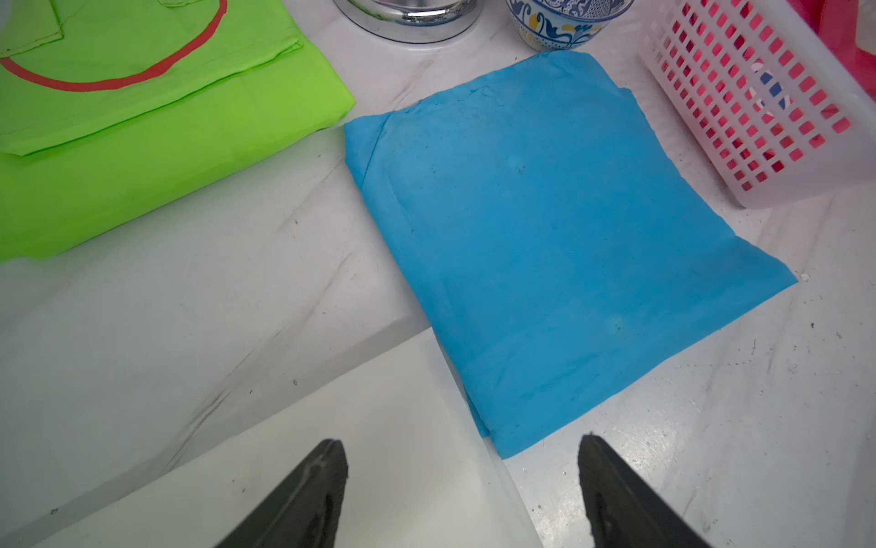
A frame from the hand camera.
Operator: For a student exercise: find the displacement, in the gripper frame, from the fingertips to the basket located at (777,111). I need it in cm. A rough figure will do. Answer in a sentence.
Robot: The basket located at (777,111) is 22 cm right, 9 cm up and 17 cm forward.
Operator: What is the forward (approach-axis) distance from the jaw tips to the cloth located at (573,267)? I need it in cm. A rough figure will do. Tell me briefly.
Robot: Close to 12 cm.
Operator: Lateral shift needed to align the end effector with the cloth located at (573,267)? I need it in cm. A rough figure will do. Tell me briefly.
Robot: From here, 8 cm right.
